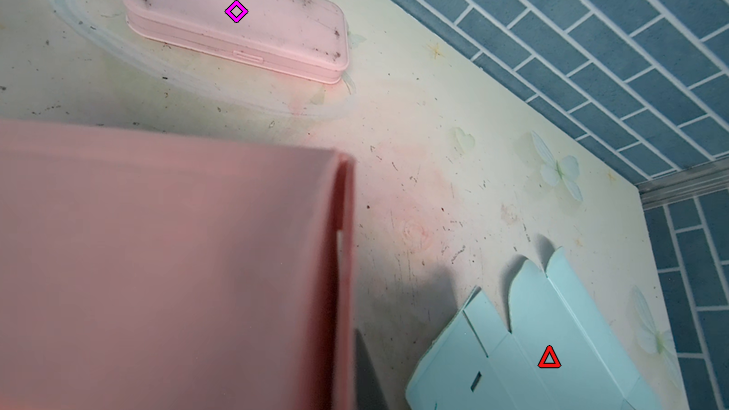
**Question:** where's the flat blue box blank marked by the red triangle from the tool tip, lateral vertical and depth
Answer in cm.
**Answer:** right 23.1; down 22.2; forward 14.2

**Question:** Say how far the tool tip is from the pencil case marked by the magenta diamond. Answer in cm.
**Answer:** 28.2

